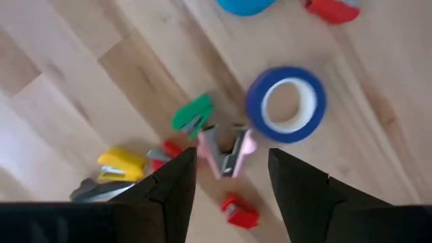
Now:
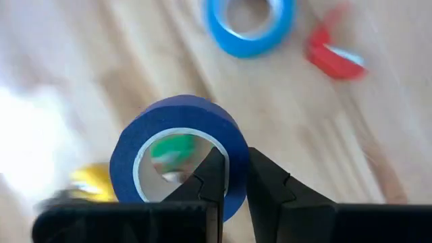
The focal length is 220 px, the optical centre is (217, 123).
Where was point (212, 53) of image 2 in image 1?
[216, 15]
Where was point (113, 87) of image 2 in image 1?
[118, 65]
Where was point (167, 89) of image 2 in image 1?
[176, 58]
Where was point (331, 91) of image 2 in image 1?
[329, 36]
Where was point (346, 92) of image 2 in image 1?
[342, 34]
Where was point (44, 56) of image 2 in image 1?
[31, 43]
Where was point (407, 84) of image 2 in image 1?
[391, 19]
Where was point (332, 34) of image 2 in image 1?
out of view
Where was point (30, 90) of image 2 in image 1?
[21, 83]
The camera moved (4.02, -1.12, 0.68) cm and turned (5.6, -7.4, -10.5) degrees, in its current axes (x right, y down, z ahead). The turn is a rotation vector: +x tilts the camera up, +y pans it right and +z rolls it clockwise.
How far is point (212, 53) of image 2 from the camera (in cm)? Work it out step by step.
Same point in image 1: (216, 15)
Lens distortion: small
With the camera's turn undone = (216, 15) rotated by (-5.6, 7.4, 10.5) degrees = (261, 43)
Disparity in x = 261 - 212 = 49 px
Pixels from centre = 261 - 217 = 44 px
Depth = (focal length * move right - pixels from centre * move ahead) / disparity = (220 * 4.02 - 44 * 0.68) / 49 = (884.4 - 29.92) / 49 = 854.48 / 49 = 17.4 cm
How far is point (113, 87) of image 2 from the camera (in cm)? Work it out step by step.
Same point in image 1: (118, 65)
Lens distortion: small
With the camera's turn undone = (118, 65) rotated by (-5.6, 7.4, 10.5) degrees = (161, 76)
Disparity in x = 161 - 113 = 48 px
Pixels from centre = 161 - 217 = -56 px
Depth = (focal length * move right - pixels from centre * move ahead) / disparity = (220 * 4.02 - (-56) * 0.68) / 48 = (884.4 - (-38.08)) / 48 = 922.48 / 48 = 19.2 cm
